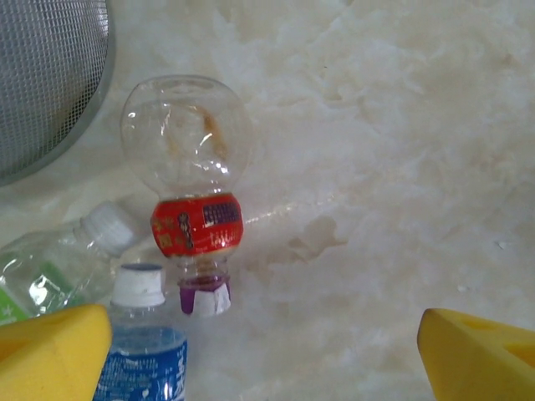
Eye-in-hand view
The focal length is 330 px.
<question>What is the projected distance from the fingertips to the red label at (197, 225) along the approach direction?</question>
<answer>9.0 centimeters</answer>
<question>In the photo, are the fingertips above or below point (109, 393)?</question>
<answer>above</answer>
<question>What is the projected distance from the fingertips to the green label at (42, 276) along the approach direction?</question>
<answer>7.4 centimeters</answer>
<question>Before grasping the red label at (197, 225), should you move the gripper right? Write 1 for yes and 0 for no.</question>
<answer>0</answer>
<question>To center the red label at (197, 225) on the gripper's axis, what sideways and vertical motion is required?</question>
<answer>3.7 centimeters to the left / 2.0 centimeters down</answer>
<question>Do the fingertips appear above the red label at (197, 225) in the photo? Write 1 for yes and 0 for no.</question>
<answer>0</answer>
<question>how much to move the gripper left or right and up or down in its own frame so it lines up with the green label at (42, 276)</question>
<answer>12.3 centimeters to the left / 4.3 centimeters down</answer>
